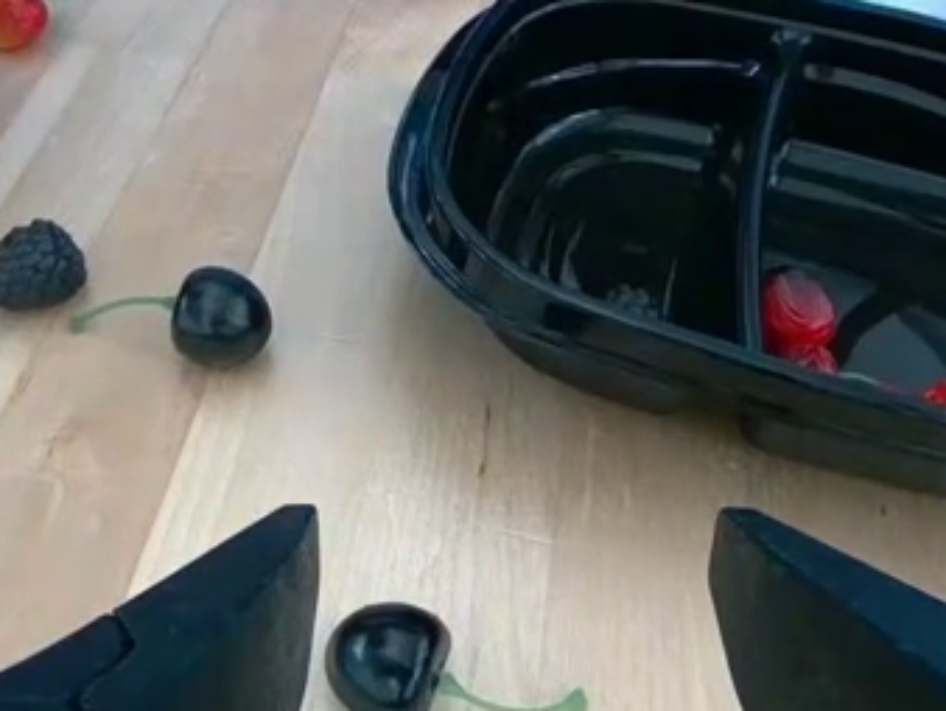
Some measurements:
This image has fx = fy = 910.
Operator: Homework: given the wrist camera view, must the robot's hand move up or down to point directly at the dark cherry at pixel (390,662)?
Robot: down
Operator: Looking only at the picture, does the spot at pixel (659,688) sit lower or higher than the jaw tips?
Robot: lower
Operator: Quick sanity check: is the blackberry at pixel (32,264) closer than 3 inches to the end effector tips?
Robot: no
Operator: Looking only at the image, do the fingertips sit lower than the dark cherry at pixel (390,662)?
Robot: no
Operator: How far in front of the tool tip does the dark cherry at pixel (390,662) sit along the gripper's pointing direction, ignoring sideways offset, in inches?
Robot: 2.1 inches
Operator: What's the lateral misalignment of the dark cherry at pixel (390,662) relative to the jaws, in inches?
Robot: 0.8 inches left
